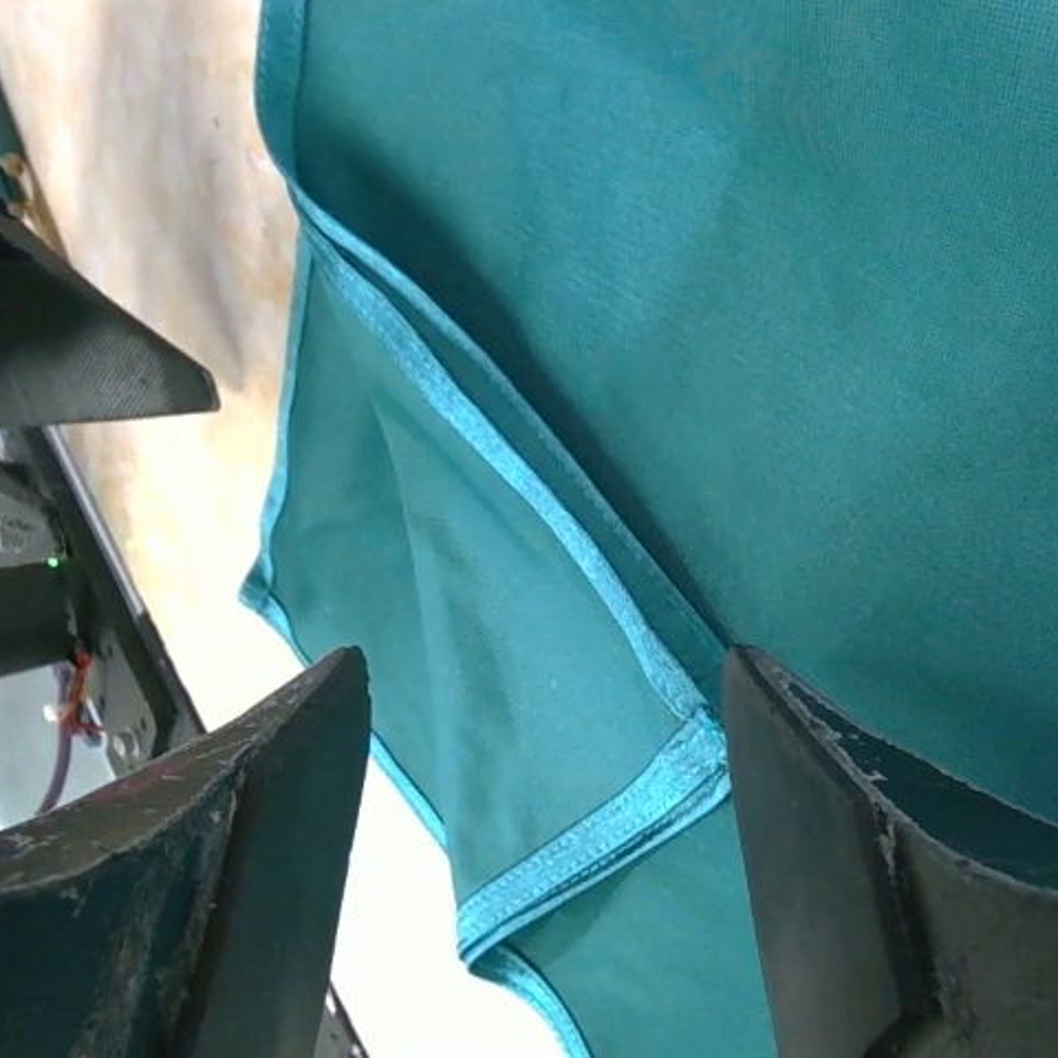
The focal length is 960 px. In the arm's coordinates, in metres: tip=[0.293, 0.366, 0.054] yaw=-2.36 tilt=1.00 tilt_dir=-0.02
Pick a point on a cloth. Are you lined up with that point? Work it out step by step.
Cloth: at (891, 340)
Going straight down, the gripper lands at: (666, 628)
Gap right in the image: about 0.036 m
Gap up in the image: about 0.052 m
Image right, in the arm's axes = (cos(yaw), sin(yaw)) = (cos(-2.36), sin(-2.36)) = (-0.710, -0.704)
Image up, in the arm's axes = (-sin(yaw), cos(yaw)) = (0.704, -0.710)
Move = gap right * image right + gap up * image up = 0.036 * (-0.710, -0.704) + 0.052 * (0.704, -0.710) = (0.011, -0.062) m
Target = tip + move = (0.293, 0.366) + (0.011, -0.062) = (0.304, 0.304) m
Length of the move = sqrt(0.011^2 + (-0.062)^2) = 0.063 m
Lined up (within 0.02 m)? 0.063 >= 0.02, so no
